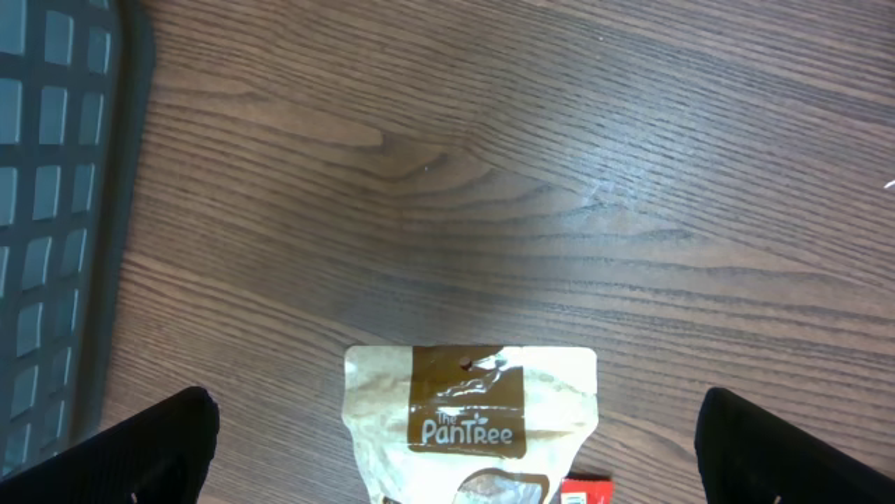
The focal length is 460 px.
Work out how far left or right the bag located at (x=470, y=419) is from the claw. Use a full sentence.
Centering the tool tip on the bag located at (x=470, y=419) calls for a sideways translation of 1.3 centimetres to the right.
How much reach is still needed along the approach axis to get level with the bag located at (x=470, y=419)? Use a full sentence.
Depth-wise, along the approach, the bag located at (x=470, y=419) lies in front of the fingers by 12.9 centimetres.
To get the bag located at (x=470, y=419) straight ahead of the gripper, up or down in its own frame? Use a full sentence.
In the end effector's frame, the vertical direction toward the bag located at (x=470, y=419) is down.
